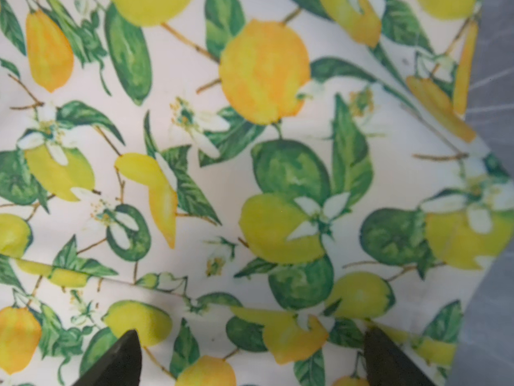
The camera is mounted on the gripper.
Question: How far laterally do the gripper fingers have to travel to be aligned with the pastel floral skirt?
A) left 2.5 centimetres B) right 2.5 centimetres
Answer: A)

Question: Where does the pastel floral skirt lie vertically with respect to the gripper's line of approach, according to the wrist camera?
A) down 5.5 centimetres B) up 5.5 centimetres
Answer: B)

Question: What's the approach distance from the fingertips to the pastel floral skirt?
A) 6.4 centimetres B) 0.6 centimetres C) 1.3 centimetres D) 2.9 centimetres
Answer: D)

